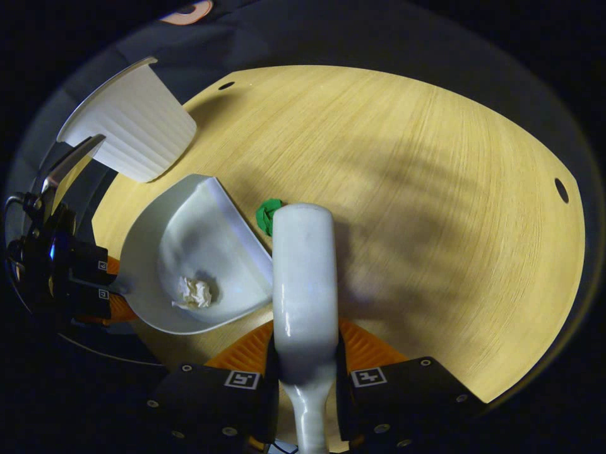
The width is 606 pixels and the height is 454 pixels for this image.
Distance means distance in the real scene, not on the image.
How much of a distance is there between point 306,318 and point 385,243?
3.82 inches

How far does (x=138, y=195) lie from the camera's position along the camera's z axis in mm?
268

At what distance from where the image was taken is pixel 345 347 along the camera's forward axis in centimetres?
8.9

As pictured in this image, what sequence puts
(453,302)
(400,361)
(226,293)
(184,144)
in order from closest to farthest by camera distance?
(400,361) → (453,302) → (226,293) → (184,144)

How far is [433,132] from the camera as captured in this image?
0.175 metres

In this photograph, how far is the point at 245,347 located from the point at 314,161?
189mm

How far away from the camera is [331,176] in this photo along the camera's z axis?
0.606 ft

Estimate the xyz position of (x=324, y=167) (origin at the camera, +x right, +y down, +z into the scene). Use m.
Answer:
(0.022, -0.066, 0.189)

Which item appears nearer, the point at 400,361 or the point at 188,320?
the point at 400,361

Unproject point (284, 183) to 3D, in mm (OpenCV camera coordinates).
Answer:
(-18, -49, 194)

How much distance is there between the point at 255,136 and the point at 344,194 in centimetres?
15.0

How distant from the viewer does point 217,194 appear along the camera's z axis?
0.209 meters

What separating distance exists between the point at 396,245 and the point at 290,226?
9.4 cm

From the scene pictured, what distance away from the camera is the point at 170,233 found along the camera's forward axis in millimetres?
214

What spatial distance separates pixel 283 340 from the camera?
94mm

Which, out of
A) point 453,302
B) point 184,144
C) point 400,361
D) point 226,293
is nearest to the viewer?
point 400,361

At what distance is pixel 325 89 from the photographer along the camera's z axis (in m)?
0.242

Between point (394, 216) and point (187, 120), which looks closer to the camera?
point (394, 216)

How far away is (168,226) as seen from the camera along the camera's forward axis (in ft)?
0.714

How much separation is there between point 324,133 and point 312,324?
0.210 meters

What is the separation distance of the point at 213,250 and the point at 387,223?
17.1 cm

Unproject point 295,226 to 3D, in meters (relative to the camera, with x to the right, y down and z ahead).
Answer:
(-0.004, -0.001, 0.114)
